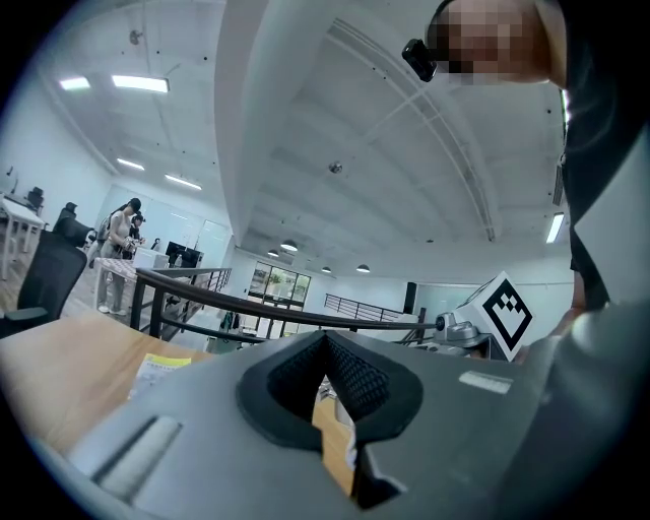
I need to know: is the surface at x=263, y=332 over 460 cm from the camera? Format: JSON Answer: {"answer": true}
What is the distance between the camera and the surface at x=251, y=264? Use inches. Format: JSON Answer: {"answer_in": 238.2}
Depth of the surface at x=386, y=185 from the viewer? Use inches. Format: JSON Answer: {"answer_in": 116.3}
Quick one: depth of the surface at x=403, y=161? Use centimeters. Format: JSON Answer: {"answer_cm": 226.7}
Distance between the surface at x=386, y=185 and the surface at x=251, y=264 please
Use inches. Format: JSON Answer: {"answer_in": 223.5}
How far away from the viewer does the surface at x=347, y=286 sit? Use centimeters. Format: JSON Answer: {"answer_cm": 725.9}
